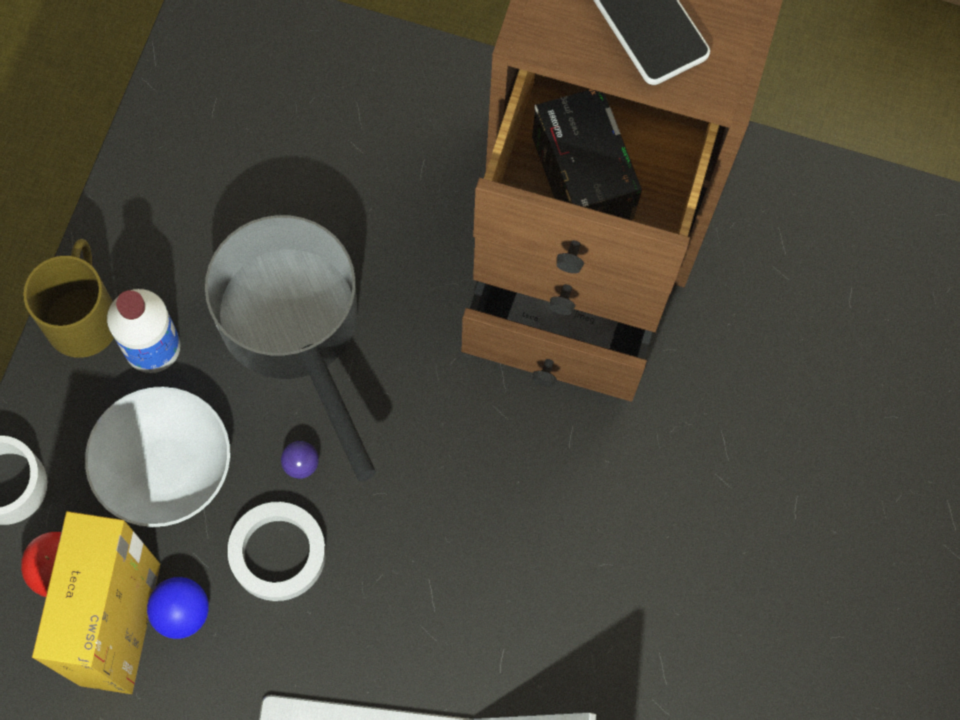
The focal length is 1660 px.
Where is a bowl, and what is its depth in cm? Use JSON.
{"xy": [157, 456], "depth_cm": 191.0}
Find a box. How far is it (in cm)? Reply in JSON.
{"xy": [97, 604], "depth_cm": 163.3}
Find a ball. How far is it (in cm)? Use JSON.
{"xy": [177, 607], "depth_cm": 179.4}
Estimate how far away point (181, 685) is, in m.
1.834
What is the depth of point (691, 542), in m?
1.896
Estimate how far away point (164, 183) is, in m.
2.021
